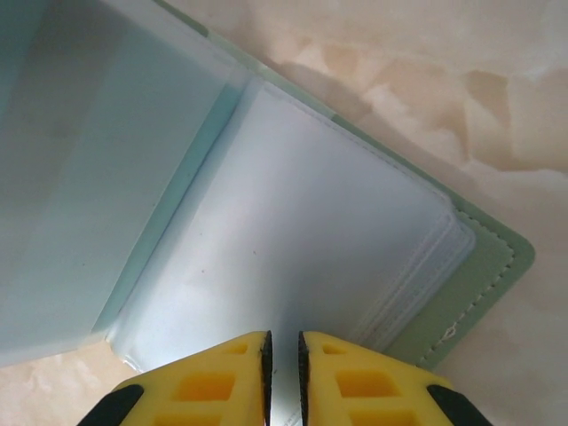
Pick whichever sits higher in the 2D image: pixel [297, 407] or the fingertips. The fingertips.
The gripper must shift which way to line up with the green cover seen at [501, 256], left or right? Right.
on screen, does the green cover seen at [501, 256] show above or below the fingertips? Above.
